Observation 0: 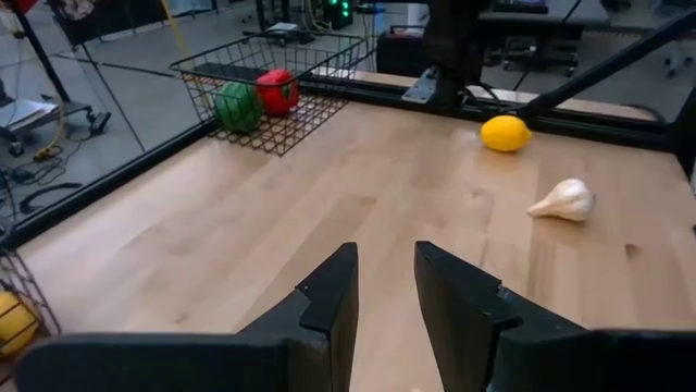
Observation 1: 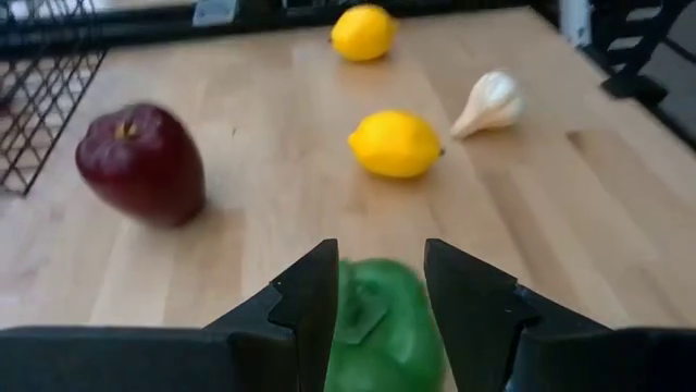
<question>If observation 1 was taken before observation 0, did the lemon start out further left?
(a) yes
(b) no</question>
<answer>(a)</answer>
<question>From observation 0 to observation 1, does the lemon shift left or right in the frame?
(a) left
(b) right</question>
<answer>(a)</answer>
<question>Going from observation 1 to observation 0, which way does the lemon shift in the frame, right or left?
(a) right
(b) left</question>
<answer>(a)</answer>
